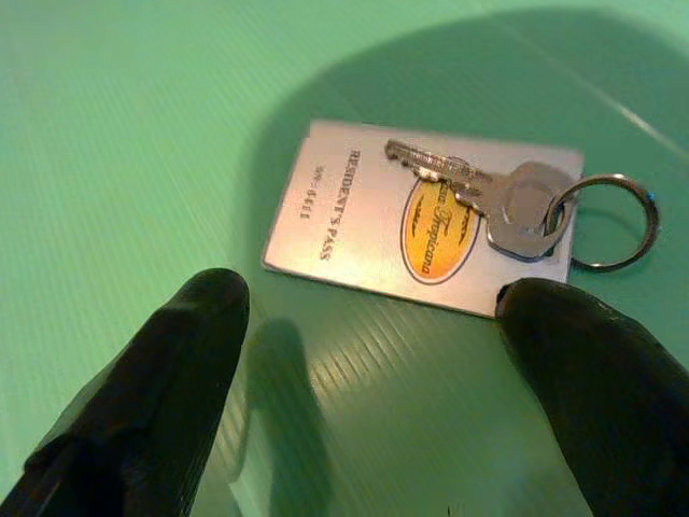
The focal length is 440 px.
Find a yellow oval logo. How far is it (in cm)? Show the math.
Position in the image: (438, 226)
Edges: (417, 279), (452, 193)
Size in the image = sqrt((452 - 417)^2 + (279 - 193)^2) = 93 px
Physical size ≈ 2.6 cm
Distance from the camera = focal length * physical size / size in the image = 440 * 2.6 / 93 = 12.3 cm
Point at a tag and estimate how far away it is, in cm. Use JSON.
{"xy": [360, 225], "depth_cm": 12.0}
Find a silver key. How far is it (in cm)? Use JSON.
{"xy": [512, 201], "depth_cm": 11.1}
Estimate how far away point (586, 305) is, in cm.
8.1
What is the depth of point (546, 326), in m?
0.085
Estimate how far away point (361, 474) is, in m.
0.100
